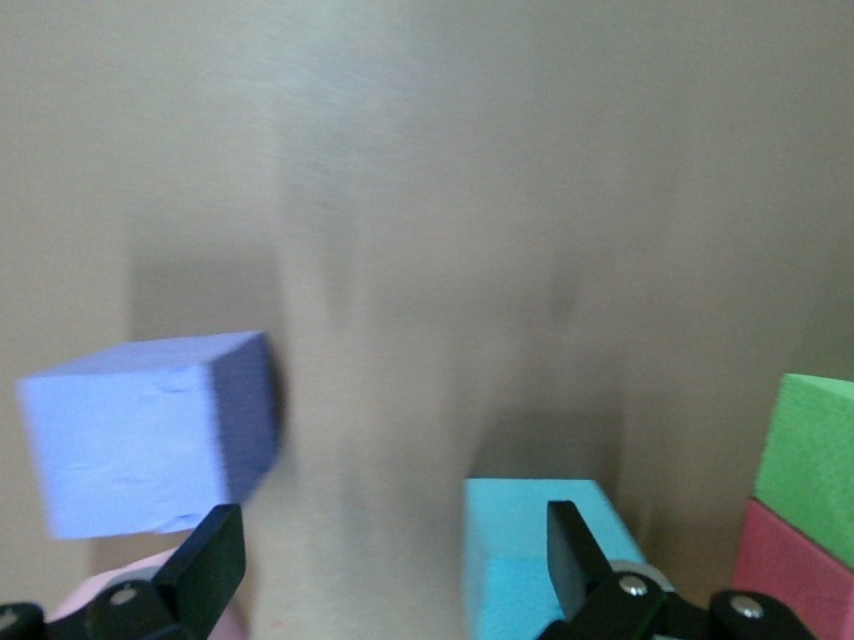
To place a cup beside the blue block seen at (152, 432) on the side away from the green foam cube seen at (805, 480), should it go right or left of the blue block seen at (152, 432) in the image?
Answer: left
Which is horizontally closer to the right edge of the image, the blue block seen at (152, 432) or the green foam cube seen at (805, 480)?
Answer: the green foam cube
